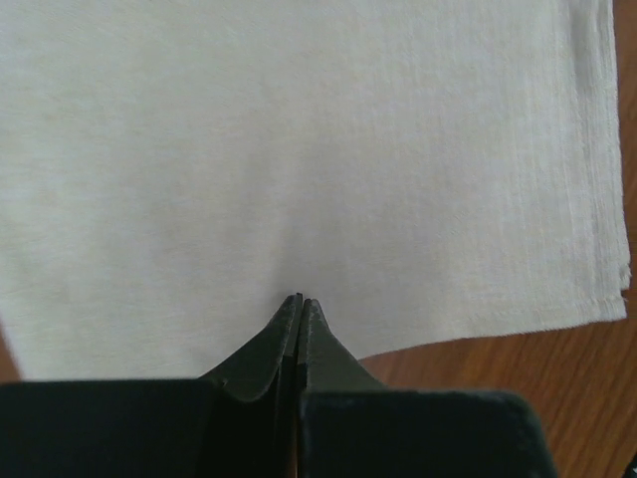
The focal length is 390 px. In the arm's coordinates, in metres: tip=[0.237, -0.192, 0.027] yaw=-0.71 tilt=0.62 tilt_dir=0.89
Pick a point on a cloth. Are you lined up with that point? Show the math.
Cloth: pixel (401, 161)
Where the gripper would land if it went straight down: (305, 293)
Error right in the image ≈ 0.037 m
Error up in the image ≈ 0.054 m
Image right, in the arm's axes = (cos(yaw), sin(yaw)) = (cos(-0.71), sin(-0.71)) = (0.758, -0.652)
Image up, in the arm's axes = (-sin(yaw), cos(yaw)) = (0.652, 0.758)
Move = error right × image right + error up × image up = 0.037 × (0.758, -0.652) + 0.054 × (0.652, 0.758) = (0.063, 0.017) m
Target = tip + move = (0.237, -0.192) + (0.063, 0.017) = (0.300, -0.175) m
Length of the move = √(0.063² + 0.017²) = 0.065 m
Lined up (within 0.02 m)? 0.065 ≥ 0.02, so no
